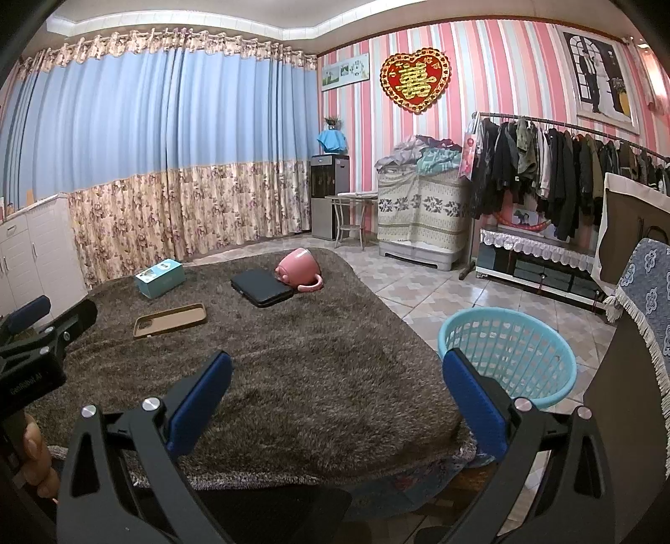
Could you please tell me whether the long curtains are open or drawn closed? Drawn closed
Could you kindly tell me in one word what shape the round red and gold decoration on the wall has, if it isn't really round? Heart
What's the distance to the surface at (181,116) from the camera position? 183 cm
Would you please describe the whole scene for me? This is a room with a tiled floor, long curtains and striped pink wallpaper with a red and gold heart decoration on it. A surface covered with a fuzzy dark cloth holds a few small items, including a pink mug, and a plastic basket stands on the floor beside it. A rack of clothes is against the far wall, and black gripper parts with blue pads show at the edges of the view.
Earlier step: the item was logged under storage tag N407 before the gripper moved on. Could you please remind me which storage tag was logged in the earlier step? Storage tag N407
